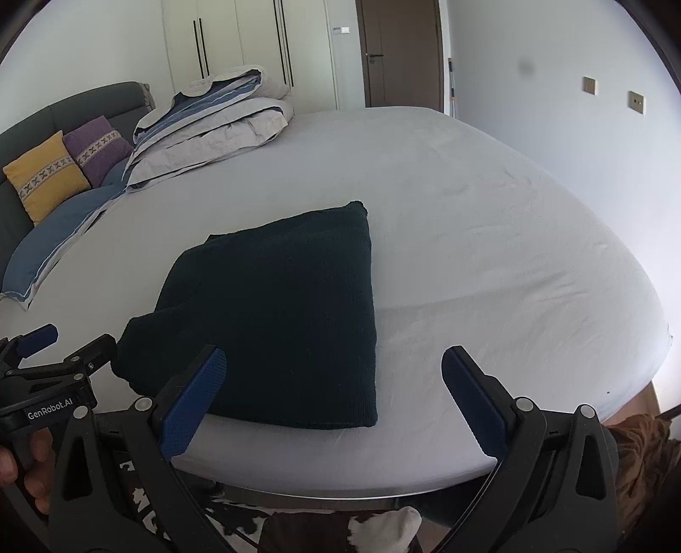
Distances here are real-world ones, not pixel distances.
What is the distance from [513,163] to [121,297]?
1.01m

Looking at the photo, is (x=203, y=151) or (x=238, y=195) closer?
(x=238, y=195)

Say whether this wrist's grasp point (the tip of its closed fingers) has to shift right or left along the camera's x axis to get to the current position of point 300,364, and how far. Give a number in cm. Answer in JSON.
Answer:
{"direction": "left", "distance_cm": 3.1}

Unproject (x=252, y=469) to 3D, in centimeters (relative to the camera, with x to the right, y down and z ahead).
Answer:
(-7.5, 17.4, 18.9)

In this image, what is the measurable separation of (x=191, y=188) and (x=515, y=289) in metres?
0.82

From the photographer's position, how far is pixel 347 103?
2.43m

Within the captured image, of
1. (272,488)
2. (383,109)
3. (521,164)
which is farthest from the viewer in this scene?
(383,109)

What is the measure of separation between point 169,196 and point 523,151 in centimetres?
207.3

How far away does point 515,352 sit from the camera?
0.793 ft

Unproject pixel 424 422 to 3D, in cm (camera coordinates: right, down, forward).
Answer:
(8.2, 13.1, 20.8)

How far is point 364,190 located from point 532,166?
1.896ft

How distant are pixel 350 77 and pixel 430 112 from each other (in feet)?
5.54

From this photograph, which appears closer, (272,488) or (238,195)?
(272,488)

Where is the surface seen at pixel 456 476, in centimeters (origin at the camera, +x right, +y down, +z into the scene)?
(10.9, 17.7, 17.1)

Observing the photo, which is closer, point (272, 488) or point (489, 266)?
point (272, 488)

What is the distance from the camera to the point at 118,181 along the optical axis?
2.956 feet

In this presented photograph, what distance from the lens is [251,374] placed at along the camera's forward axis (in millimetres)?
221

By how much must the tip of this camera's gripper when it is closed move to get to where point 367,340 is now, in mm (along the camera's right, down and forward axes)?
(30, 20, 113)

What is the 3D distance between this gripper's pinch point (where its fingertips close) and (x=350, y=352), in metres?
0.11

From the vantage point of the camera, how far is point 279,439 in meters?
0.21

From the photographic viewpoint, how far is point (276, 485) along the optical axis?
18.3cm

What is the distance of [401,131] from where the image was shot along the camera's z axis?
85.4cm

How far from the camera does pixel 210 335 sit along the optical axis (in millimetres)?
247

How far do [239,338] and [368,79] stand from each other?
3.07 meters

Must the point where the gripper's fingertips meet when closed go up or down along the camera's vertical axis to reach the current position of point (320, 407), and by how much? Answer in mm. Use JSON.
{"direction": "down", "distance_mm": 69}

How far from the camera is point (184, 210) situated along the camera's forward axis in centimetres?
56.9

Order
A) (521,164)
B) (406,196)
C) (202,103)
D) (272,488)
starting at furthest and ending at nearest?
(202,103)
(521,164)
(406,196)
(272,488)
